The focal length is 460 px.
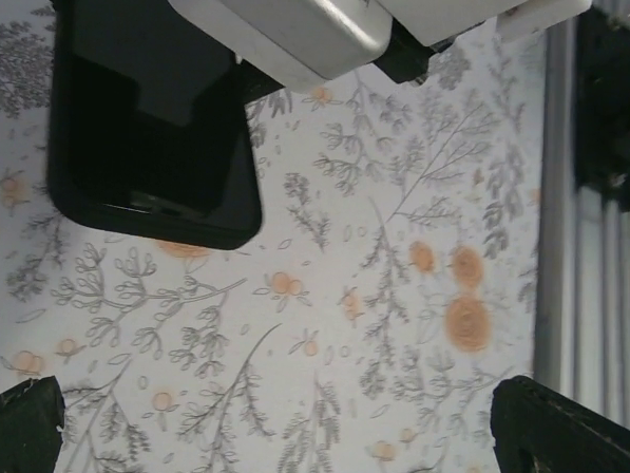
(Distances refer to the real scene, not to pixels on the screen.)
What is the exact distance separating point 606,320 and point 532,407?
14.13 inches

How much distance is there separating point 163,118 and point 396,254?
20.0 cm

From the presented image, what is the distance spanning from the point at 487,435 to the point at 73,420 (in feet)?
0.837

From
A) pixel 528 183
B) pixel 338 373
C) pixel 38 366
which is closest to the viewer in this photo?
pixel 38 366

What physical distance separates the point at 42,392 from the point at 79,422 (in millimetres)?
152

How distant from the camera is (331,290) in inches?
11.31

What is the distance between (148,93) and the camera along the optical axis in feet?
0.514

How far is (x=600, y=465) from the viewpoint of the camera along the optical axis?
0.224ft

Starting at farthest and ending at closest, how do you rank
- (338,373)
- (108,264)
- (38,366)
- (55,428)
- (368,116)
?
(368,116) > (338,373) > (108,264) > (38,366) > (55,428)

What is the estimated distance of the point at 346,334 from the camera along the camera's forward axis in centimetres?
28.4

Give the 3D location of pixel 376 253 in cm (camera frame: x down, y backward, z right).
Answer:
(1.2, -30.9, 4.0)

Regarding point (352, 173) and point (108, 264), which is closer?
point (108, 264)

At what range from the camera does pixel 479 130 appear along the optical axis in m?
0.382

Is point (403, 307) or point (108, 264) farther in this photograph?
point (403, 307)

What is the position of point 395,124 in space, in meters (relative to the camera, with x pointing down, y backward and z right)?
(-0.083, -0.345, 0.058)

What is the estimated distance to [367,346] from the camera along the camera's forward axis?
289 mm

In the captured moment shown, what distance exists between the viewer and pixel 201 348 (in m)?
0.243

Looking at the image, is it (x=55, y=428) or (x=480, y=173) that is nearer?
(x=55, y=428)

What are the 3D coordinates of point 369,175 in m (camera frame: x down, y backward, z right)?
(-0.042, -0.323, 0.037)

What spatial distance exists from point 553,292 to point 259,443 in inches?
10.23

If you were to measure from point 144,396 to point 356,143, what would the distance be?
0.212 metres

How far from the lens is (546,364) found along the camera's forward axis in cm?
35.2

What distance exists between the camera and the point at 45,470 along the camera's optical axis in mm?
84
